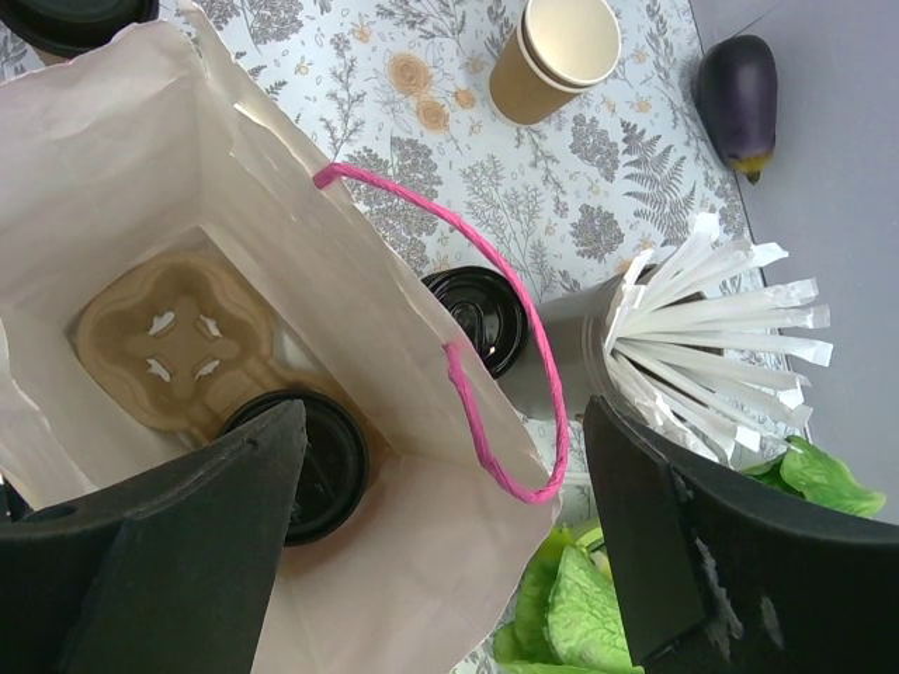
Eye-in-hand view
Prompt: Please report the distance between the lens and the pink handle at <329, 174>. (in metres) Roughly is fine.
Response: Maybe 0.19 m.

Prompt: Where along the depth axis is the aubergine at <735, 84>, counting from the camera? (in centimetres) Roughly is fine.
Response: Roughly 56 cm from the viewpoint.

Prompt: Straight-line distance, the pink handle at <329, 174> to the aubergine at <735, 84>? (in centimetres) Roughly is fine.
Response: Straight line: 54 cm.

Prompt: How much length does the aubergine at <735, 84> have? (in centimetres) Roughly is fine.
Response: Maybe 13 cm.

